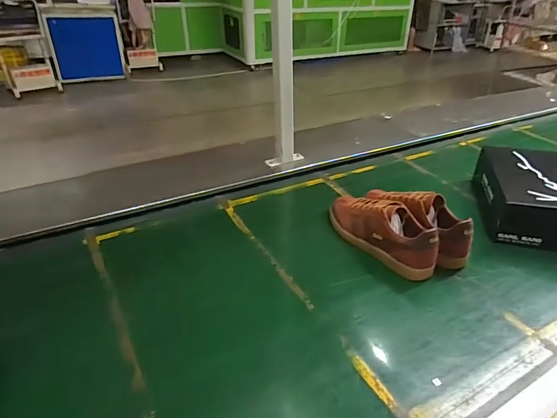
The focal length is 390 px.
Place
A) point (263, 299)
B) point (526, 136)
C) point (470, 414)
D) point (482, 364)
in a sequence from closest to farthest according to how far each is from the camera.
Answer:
1. point (470, 414)
2. point (482, 364)
3. point (263, 299)
4. point (526, 136)

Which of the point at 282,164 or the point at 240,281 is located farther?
the point at 282,164

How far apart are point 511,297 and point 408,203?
266 millimetres

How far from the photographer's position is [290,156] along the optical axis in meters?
1.130

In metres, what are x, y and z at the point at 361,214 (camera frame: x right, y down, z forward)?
(0.177, 0.012, 0.828)

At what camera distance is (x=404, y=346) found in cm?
61.9

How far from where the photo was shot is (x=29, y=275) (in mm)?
778

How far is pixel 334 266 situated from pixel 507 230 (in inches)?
15.86

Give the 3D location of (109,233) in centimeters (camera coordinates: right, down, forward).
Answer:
(-37.0, 5.5, 90.4)

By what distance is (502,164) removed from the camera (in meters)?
0.952

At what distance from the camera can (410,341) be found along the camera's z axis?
0.626m

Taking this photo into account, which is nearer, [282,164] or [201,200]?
[201,200]

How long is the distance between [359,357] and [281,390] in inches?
5.11

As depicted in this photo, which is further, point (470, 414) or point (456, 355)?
point (456, 355)

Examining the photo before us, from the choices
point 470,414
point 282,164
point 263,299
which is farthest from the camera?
point 282,164

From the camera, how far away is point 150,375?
23.28 inches

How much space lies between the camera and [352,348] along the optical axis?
2.040ft

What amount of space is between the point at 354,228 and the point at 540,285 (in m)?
0.389

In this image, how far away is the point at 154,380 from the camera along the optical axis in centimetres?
58.7

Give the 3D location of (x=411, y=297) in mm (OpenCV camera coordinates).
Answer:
(249, 166, 718)

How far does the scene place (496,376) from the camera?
0.582 metres

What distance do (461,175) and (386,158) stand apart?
232 millimetres

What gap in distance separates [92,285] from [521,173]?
100.5 cm
